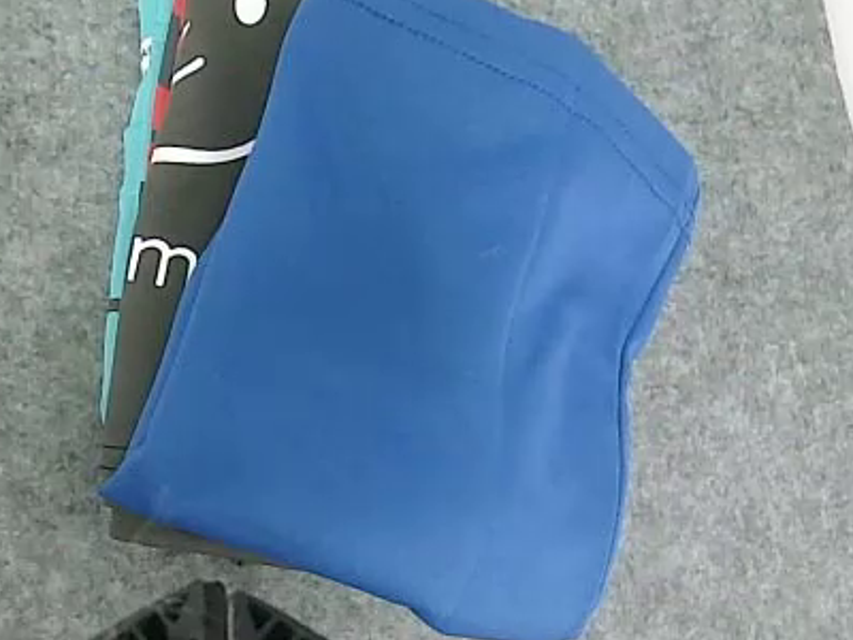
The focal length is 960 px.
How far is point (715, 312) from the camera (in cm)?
39.2
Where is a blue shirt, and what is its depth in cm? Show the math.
Location: (446, 306)
Edges: (337, 579), (560, 32)
Apparent span = sqrt((560 - 337)**2 + (579 - 32)**2) = 591 px
Actual span ~ 16.5 cm
Distance from the camera = focal length * actual span / apparent span = 960 * 16.5 / 591 = 26.8 cm
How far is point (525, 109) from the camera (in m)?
0.27
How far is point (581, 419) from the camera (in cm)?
28.1
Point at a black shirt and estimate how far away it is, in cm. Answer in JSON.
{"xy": [214, 92], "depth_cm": 27.8}
